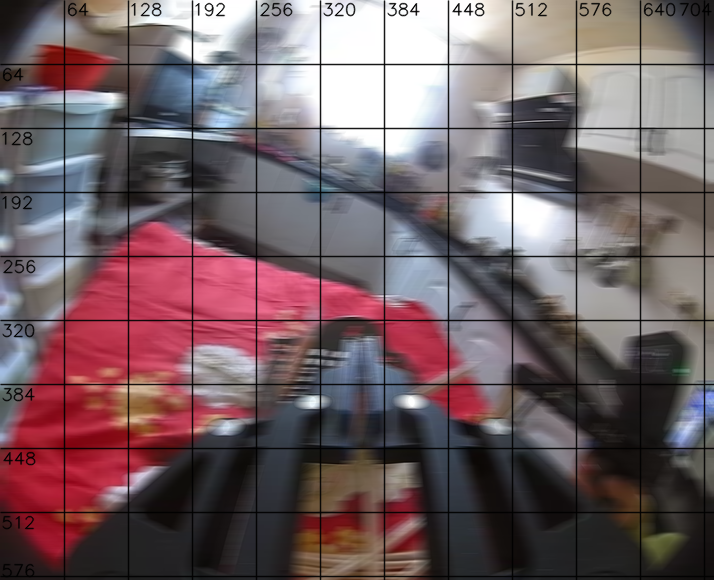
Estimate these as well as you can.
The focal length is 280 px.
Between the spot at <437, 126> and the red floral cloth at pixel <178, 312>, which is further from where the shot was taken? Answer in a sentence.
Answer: Between the red floral cloth at pixel <178, 312> and the spot at <437, 126>, the one lying at greater depth is the spot at <437, 126>.
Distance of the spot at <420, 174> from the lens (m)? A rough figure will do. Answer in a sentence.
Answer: From the viewpoint of this photo, the spot at <420, 174> is 2.3 metres away.
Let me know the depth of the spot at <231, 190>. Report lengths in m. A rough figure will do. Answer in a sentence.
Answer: The photo places the spot at <231, 190> at a depth of 1.7 metres.
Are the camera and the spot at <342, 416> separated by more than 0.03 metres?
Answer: Yes.
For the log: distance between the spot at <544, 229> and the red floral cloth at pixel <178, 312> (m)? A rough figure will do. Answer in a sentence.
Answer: Between the spot at <544, 229> and the red floral cloth at pixel <178, 312>, the distance is 1.6 metres.
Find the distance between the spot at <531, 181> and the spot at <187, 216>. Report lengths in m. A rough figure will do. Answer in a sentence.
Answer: Measured in 3D, the distance from the spot at <531, 181> to the spot at <187, 216> is 2.0 metres.
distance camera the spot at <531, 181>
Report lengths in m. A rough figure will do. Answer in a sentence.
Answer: The z-distance from the camera to the spot at <531, 181> is 1.3 metres.
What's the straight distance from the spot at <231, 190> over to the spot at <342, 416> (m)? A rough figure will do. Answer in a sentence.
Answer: From the spot at <231, 190> to the spot at <342, 416> it is 2.0 metres.
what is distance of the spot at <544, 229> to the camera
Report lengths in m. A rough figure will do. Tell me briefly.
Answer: The scene depth at the spot at <544, 229> is 1.3 metres.
